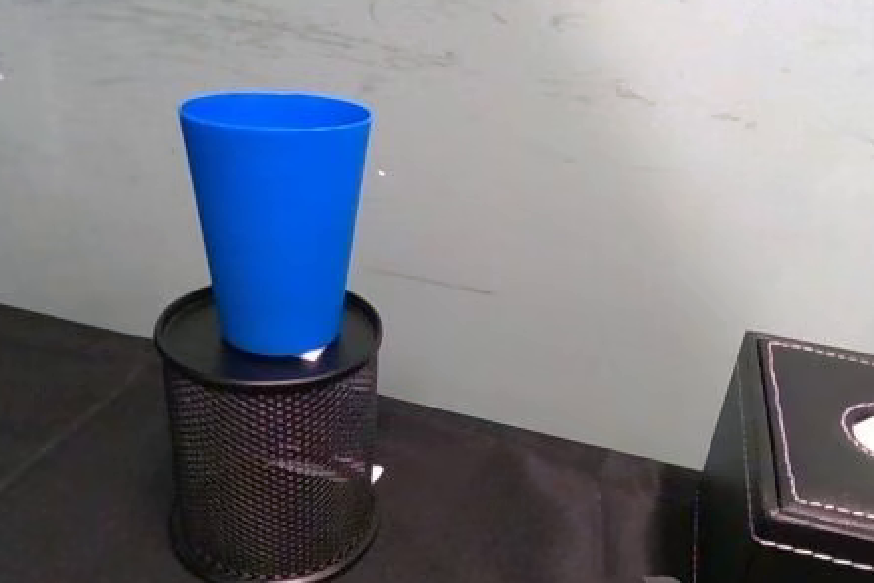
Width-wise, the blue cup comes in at 49 millimeters.
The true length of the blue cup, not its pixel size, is 95 millimeters.
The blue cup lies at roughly 235 millimeters from the camera.
